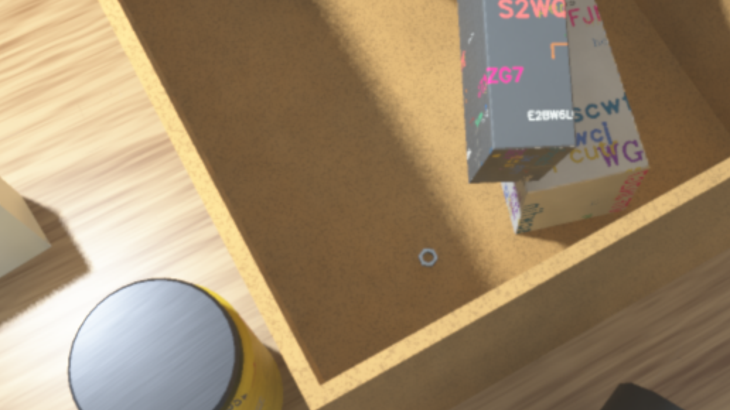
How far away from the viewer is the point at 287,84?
62.0cm

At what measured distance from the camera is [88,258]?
1.946 feet

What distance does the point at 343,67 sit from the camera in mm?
622

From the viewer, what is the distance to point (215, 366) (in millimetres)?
440

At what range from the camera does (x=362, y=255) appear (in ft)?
1.905

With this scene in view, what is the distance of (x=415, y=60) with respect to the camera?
62.1cm

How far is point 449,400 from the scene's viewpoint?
1.682 ft

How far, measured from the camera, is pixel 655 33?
618mm
